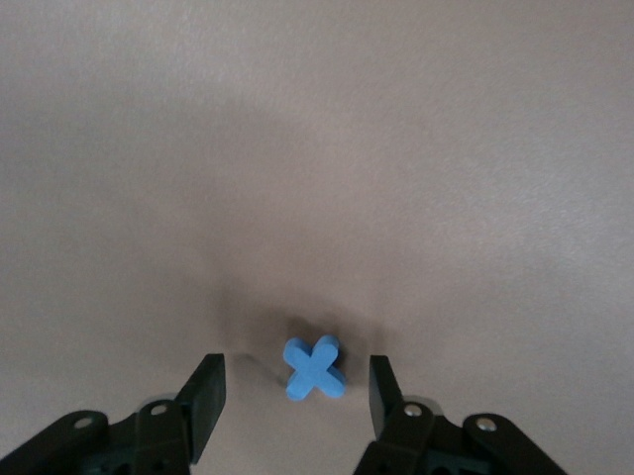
Q1. 300 mm — is pixel (615, 260) closer than that to the camera?
A1. yes

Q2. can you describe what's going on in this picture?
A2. a small blue x-shaped piece sits on a plain, pale greyish-beige surface. two black gripper fingers reach in from the bottom, one on either side of it. nothing else is lying around.

Q3. Does pixel (303, 429) sit beyond the 100 mm mark from the camera?
A3. yes

Q4. Please tell me the depth of the tiny blue foam cross at (314, 368) as seen from the camera. I need it in mm.
A4. Somewhere near 153 mm.

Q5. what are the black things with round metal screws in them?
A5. they're the two fingers of the gripper.

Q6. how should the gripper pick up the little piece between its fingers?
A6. close gently and evenly from both sides

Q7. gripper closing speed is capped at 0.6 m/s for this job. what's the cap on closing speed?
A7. 0.6 m/s

